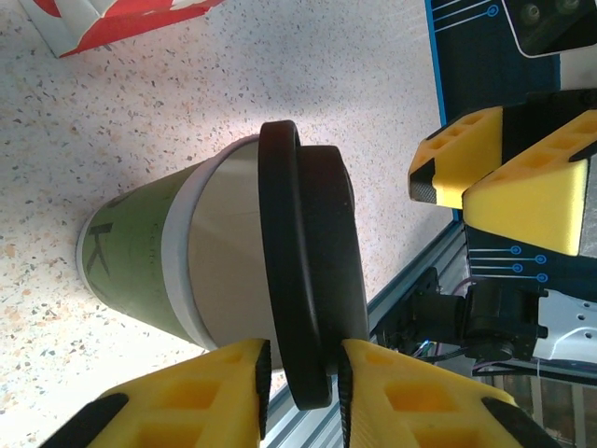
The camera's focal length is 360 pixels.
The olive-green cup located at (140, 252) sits 12.1 cm from the camera.
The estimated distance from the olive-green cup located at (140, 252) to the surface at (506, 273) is 75.2 cm.
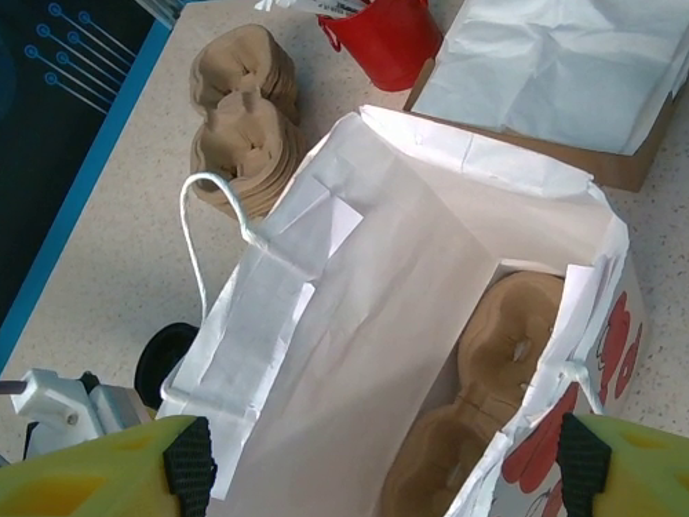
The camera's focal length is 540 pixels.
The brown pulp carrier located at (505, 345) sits 40.4 cm from the camera.
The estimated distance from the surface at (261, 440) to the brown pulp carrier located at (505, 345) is 21.0 cm.
